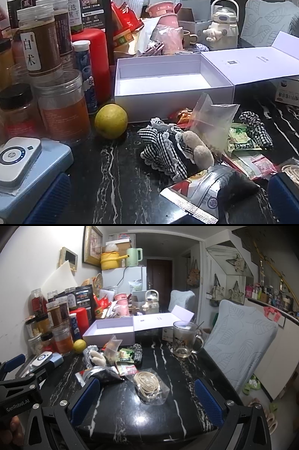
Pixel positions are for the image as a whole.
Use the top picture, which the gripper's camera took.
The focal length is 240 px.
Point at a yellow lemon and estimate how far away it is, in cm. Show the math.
Pixel: (111, 121)
Edge pixels: (103, 137), (119, 106)
Apparent span = sqrt((119 - 103)**2 + (137 - 106)**2) = 35 px
Real span ~ 5.8 cm
Depth = focal length * real span / apparent span = 240 * 5.8 / 35 = 39.8 cm
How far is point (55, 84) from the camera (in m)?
0.345
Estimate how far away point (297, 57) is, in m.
0.540
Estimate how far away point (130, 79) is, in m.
0.614
